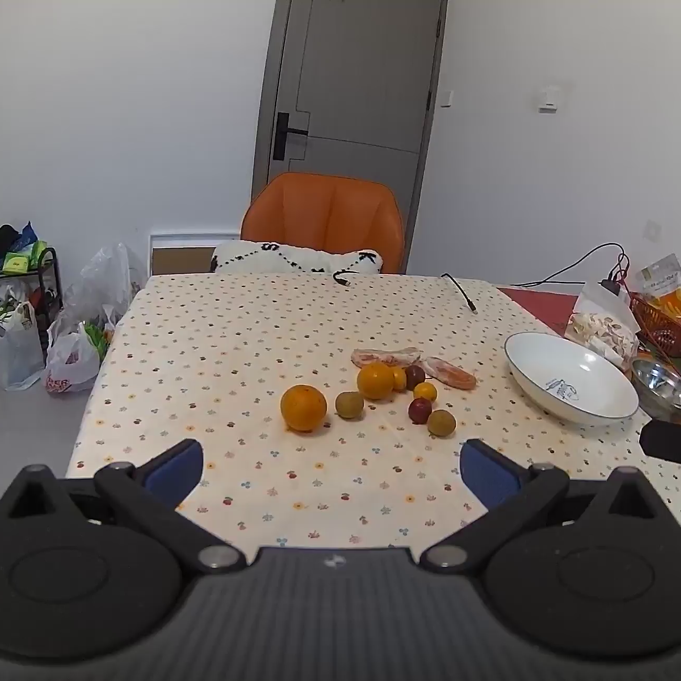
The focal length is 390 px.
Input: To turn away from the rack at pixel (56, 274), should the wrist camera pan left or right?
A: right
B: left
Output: A
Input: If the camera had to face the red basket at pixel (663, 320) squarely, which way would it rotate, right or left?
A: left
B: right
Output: B
